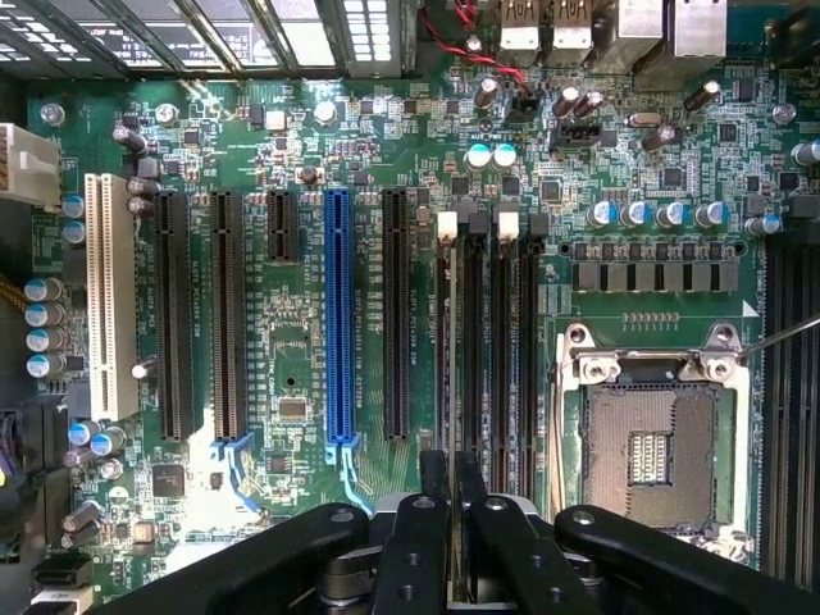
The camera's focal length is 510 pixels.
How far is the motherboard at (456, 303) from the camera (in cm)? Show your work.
Real span ≈ 27.4 cm
Opposite edges: (34, 327), (765, 286)
Span in pixels = sqrt((765 - 34)^2 + (327 - 286)^2) = 732 px
Distance from the camera = focal length * real span / span in pixels = 510 * 27.4 / 732 = 19.1 cm
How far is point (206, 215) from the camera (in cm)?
18.7
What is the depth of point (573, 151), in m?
0.187
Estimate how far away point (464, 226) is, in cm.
18.4
